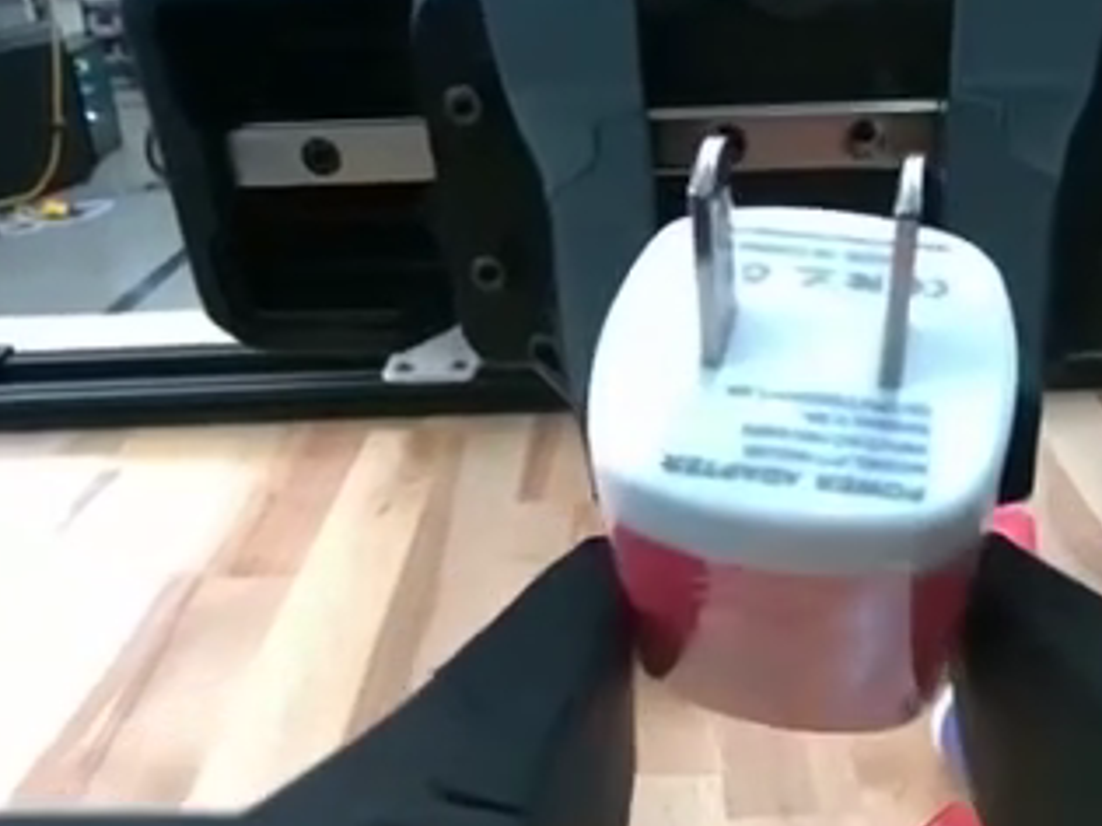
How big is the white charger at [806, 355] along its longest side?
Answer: 4.3 centimetres
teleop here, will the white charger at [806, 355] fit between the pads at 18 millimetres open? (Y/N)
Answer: N
